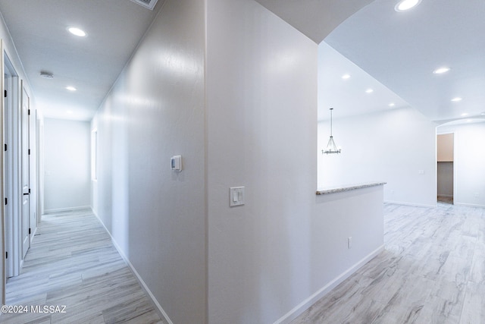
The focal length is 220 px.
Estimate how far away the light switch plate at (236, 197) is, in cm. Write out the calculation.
Edges: (237, 186), (237, 206)
Actual size ≈ 12.7 cm
Size in pixels = 206 - 186 = 20 px
Distance from the camera = focal length · actual size / size in pixels = 220 · 12.7 / 20 = 139.7 cm
